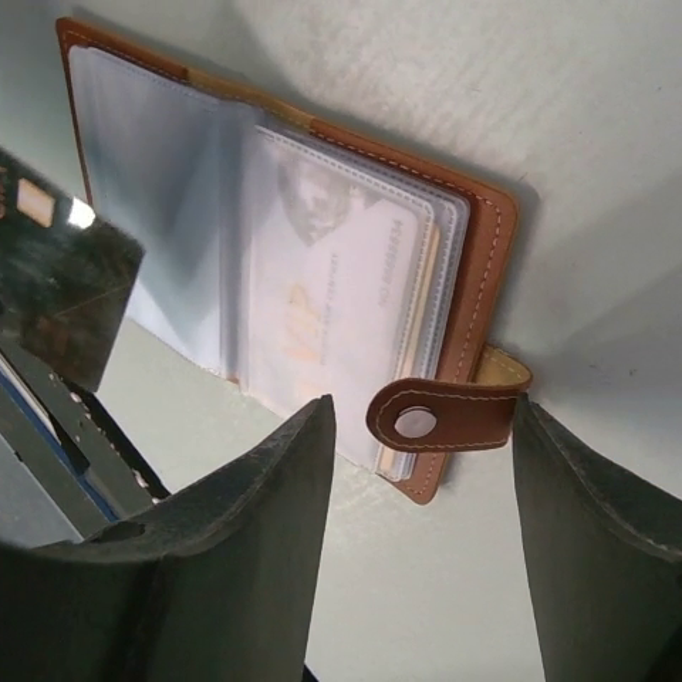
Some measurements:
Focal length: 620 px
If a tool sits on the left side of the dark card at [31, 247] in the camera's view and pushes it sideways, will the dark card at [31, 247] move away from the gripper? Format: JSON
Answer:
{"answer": "no"}
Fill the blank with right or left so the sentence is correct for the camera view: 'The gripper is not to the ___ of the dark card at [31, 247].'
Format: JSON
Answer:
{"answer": "left"}
